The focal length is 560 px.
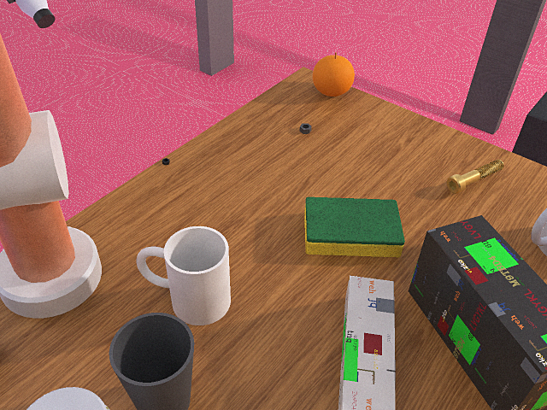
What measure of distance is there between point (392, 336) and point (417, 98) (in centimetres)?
195.1

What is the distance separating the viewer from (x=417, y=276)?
0.610 meters

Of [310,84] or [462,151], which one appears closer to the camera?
[462,151]

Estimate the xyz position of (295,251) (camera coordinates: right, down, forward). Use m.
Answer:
(0.026, 0.057, 0.678)

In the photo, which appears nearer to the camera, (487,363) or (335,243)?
(487,363)

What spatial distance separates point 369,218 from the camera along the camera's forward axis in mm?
683

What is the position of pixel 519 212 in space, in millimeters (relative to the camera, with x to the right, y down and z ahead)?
(322, 10, 740)

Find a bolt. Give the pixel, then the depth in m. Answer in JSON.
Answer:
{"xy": [473, 176], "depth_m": 0.761}

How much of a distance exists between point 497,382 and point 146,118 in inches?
74.52

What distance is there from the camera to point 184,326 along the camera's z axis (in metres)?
0.484

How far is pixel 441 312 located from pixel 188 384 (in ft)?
0.883

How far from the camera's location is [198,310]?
579 mm

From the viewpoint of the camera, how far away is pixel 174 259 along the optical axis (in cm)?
59.2

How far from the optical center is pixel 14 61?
2496 millimetres

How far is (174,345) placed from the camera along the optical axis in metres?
0.512

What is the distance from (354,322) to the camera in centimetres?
55.8

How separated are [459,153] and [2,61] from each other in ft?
2.062

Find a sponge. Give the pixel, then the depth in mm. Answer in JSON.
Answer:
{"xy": [353, 227], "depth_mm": 671}
